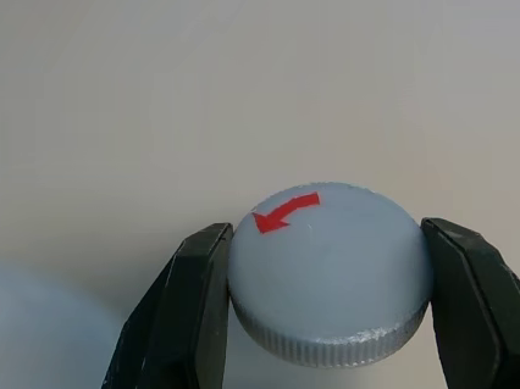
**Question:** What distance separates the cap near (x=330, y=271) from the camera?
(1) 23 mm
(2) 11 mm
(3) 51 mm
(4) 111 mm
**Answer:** (4)

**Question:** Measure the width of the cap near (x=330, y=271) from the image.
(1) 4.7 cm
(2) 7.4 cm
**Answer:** (1)

